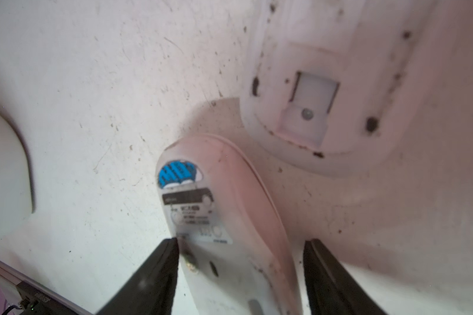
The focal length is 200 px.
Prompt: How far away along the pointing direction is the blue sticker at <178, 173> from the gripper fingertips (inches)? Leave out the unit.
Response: 0.3

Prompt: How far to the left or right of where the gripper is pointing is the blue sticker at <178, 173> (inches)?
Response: left by 1.2

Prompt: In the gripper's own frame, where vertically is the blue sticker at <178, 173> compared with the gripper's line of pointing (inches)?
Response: up by 1.4

